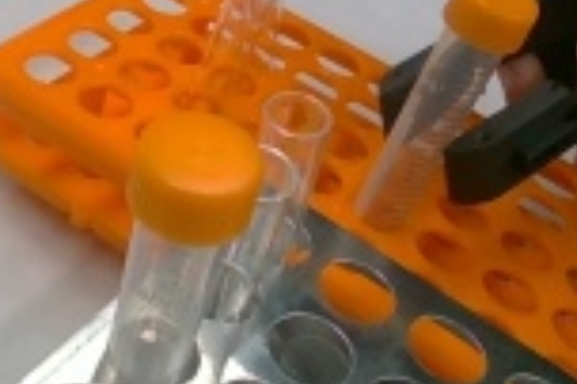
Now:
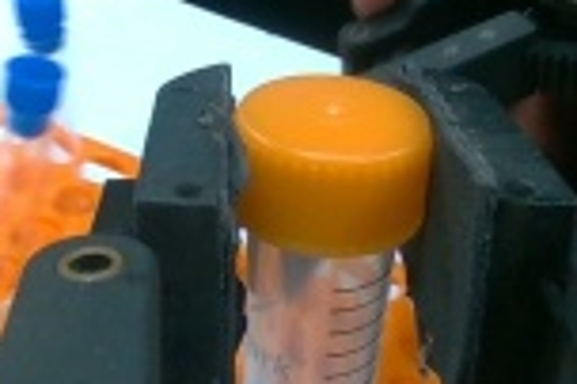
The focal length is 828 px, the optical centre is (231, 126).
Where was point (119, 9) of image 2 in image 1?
out of view
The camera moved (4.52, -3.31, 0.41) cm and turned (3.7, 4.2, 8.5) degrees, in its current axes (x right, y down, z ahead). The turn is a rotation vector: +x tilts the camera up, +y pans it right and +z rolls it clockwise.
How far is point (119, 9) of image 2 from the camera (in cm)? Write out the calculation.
Same point in image 1: out of view, so can't triangulate
Depth ≈ 54.9 cm
